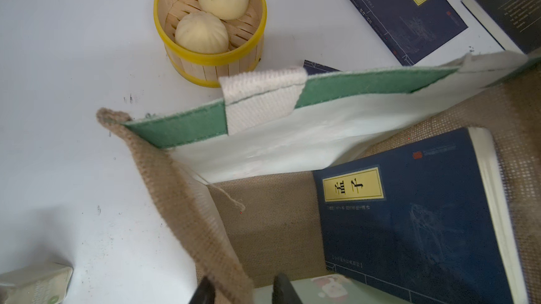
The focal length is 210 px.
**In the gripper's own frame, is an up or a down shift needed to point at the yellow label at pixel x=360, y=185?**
Move the gripper down.

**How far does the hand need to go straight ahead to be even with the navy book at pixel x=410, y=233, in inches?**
3.1 in more.

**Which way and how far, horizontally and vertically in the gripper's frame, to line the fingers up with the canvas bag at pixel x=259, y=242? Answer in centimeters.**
Go 2.4 cm to the right and 14.1 cm down.

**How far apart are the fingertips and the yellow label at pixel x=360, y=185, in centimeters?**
Looks like 19.7 cm.

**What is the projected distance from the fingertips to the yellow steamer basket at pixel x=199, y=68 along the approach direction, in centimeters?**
26.9 cm from the fingertips.

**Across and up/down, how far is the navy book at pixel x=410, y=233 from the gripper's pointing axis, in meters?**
The sideways and vertical offset from the gripper's axis to the navy book at pixel x=410, y=233 is 0.148 m to the right and 0.048 m down.

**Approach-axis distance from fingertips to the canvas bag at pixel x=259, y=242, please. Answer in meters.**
It's 0.158 m.

